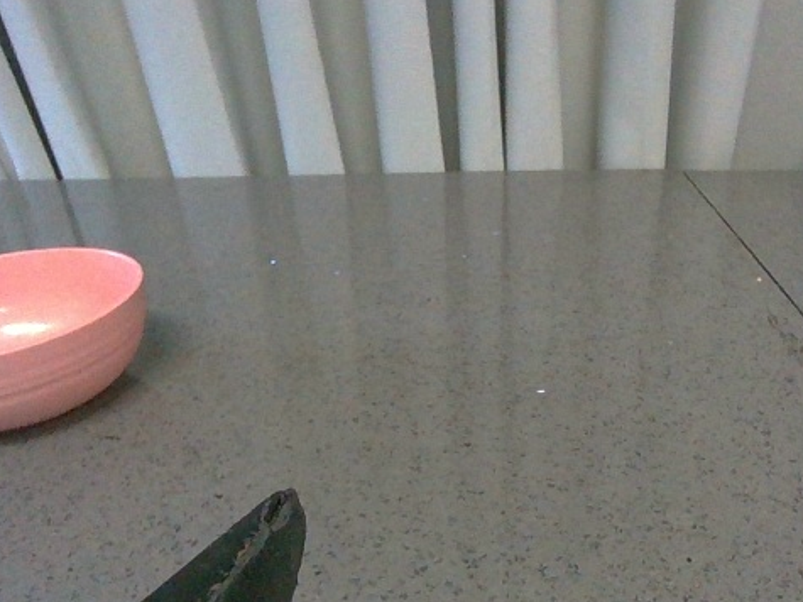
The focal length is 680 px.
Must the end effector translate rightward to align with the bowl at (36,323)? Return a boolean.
false

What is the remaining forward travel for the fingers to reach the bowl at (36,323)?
10.3 in

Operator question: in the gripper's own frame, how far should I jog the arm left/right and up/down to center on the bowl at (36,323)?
left 10.8 in, then down 4.2 in

